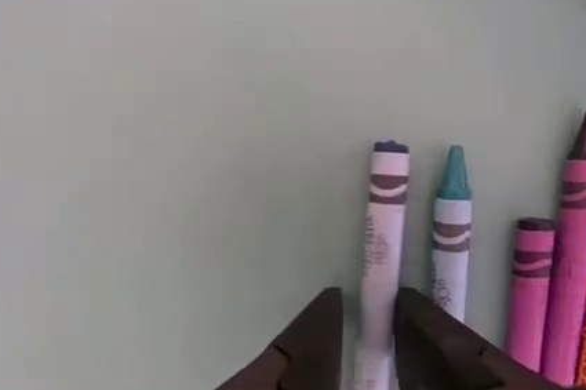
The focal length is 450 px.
For alignment with the purple crayon at x=583, y=170, the direction of travel is right.
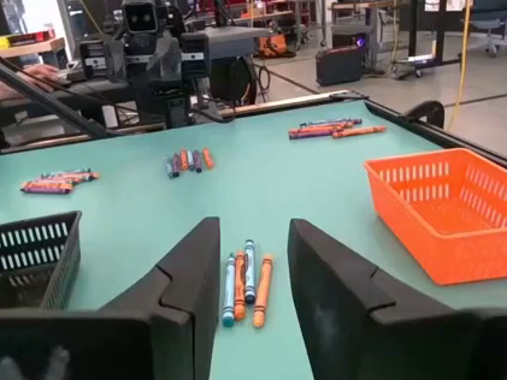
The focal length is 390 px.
For alignment with the orange bin at x=477, y=235, the direction of travel is right.
